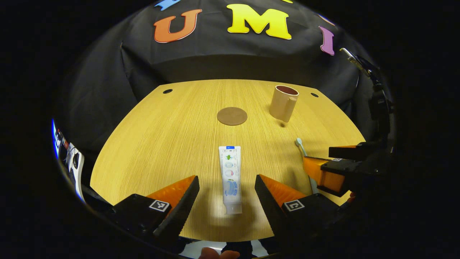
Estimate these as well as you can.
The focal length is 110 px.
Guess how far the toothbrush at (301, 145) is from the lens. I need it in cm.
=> Maybe 22.4 cm.
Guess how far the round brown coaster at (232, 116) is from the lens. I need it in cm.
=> Maybe 30.7 cm.
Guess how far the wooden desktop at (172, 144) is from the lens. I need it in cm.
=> Maybe 23.7 cm.
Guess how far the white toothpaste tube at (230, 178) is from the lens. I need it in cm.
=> Maybe 16.7 cm.
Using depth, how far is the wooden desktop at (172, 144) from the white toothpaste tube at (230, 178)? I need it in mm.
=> I get 158 mm.
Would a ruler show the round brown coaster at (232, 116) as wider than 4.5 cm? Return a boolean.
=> true
